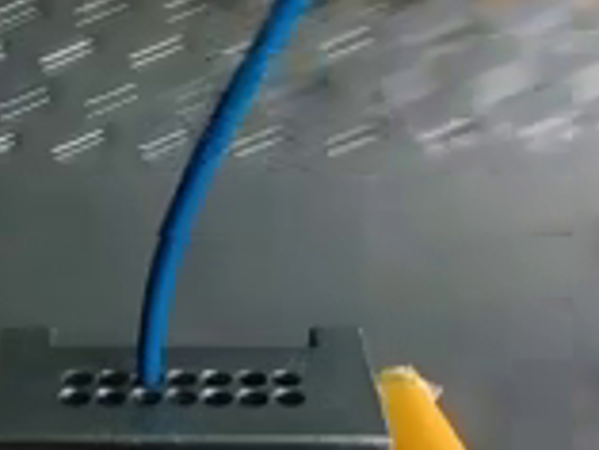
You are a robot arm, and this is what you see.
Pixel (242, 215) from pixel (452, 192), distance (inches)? 1.7 in
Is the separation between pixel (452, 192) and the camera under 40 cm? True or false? true
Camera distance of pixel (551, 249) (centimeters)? 24.7 cm
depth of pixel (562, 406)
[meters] 0.251 m
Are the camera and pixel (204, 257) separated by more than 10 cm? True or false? true
